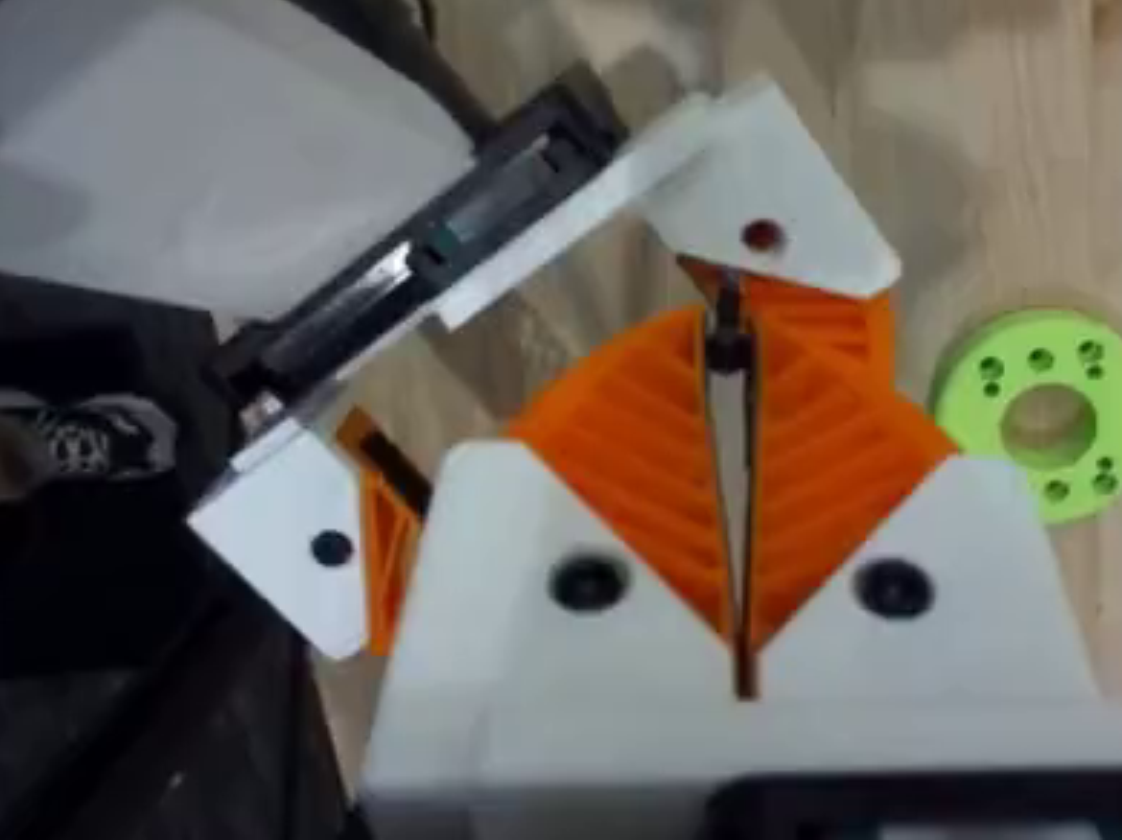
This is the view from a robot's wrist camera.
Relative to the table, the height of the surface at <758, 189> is 7 inches.
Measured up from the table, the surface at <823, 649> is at 13 inches.
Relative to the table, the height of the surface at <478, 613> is 12 inches.
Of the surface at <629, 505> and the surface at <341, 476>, the surface at <629, 505> is higher.
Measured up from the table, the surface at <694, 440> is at 11 inches.
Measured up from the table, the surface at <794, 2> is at 0 inches.
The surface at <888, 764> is 13 inches above the table.
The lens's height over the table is 16 inches.
